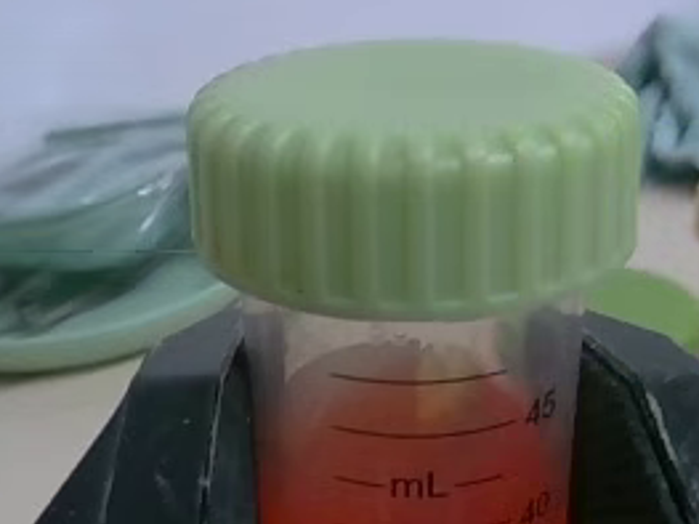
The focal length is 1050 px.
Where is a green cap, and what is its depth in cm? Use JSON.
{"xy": [431, 179], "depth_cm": 6.6}
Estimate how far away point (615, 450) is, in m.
0.079
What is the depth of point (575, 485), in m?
0.089
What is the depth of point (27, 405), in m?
0.400
